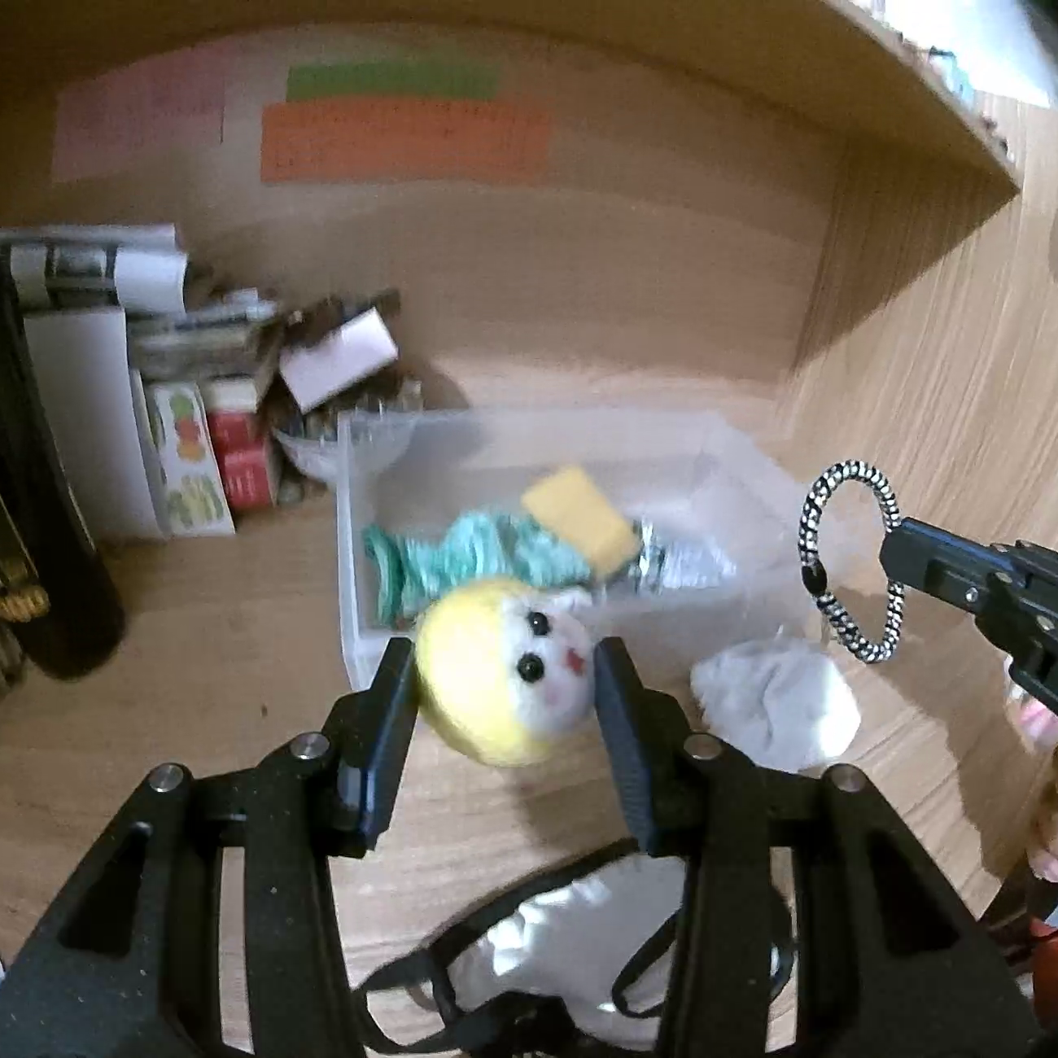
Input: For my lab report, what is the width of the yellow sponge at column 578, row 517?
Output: 3.3 cm
